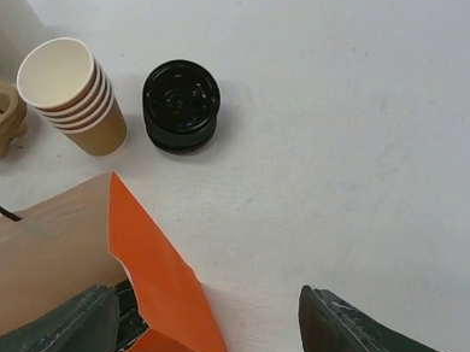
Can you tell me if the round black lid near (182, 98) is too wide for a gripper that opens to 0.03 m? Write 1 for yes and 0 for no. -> 1
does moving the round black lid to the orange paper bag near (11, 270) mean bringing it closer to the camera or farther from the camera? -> closer
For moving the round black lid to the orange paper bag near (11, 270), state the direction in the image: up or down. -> down
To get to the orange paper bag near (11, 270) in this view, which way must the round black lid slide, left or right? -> left
